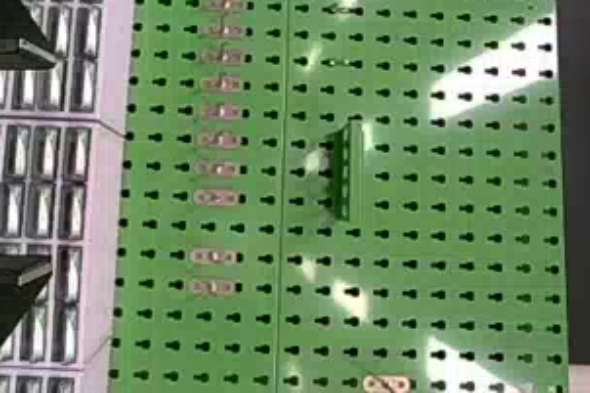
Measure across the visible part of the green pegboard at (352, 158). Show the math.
True size ≈ 77.0 cm
Edge pixels: (127, 158), (559, 158)
Size in the image = 559 - 127 = 432 px
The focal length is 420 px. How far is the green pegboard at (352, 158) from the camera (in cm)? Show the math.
Distance = focal length * true size / size in the image = 420 * 77.0 / 432 = 74.9 cm
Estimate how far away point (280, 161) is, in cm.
74.0
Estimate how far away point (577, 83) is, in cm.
83.6
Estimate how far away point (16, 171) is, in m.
0.571
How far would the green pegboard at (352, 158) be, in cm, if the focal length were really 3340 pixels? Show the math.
Distance = focal length * true size / size in the image = 3340 * 77.0 / 432 = 595.3 cm
